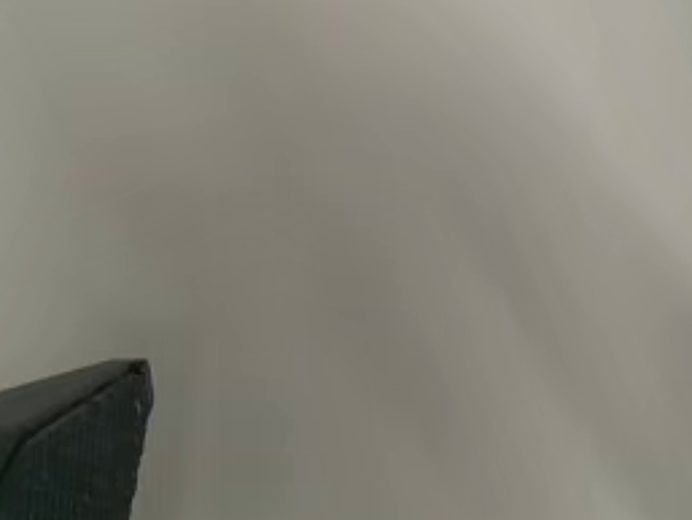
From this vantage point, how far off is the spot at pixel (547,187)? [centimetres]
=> Approx. 16 cm
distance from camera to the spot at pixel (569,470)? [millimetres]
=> Approx. 145 mm
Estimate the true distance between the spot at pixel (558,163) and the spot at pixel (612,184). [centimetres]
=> Approx. 1 cm
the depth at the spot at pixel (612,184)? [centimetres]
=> Approx. 17 cm
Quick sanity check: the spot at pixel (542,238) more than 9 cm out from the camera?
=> Yes
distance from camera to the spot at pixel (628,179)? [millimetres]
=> Approx. 167 mm
